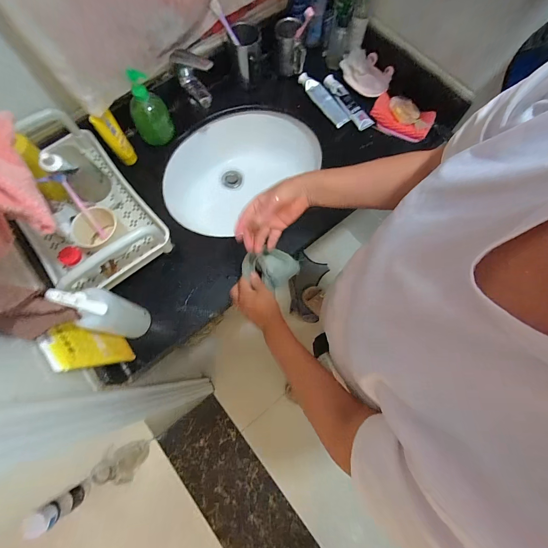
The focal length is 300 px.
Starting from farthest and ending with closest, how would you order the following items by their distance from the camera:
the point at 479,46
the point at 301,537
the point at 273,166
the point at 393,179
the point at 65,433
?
the point at 301,537
the point at 273,166
the point at 479,46
the point at 393,179
the point at 65,433

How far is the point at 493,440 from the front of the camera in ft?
0.550

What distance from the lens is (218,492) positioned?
1.212 meters

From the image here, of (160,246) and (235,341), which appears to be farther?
(235,341)

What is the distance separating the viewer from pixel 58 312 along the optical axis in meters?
0.399

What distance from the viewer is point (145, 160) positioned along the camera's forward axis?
82.1 centimetres

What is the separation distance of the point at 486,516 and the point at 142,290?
613 mm

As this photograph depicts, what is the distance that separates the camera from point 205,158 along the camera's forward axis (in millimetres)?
882

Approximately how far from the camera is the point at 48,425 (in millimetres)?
336

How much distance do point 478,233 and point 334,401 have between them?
29.2 centimetres

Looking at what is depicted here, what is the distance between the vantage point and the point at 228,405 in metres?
1.331

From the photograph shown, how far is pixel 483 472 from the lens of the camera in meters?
0.165

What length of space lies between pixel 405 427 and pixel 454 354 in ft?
0.206

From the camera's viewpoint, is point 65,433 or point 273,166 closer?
point 65,433

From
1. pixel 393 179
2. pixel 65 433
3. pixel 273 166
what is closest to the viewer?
pixel 65 433

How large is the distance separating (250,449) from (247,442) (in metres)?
0.030

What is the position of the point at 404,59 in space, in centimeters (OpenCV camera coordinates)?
(36.4, -59.8, 82.9)

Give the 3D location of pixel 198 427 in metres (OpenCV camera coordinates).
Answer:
(-0.324, 0.664, 1.281)

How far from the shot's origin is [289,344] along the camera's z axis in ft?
1.615

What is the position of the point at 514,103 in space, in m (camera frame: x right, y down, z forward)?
(0.203, -0.144, 0.252)

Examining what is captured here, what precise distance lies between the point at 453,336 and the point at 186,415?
132.4cm

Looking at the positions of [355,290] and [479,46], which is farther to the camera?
[479,46]

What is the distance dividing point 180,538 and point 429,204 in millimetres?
1745
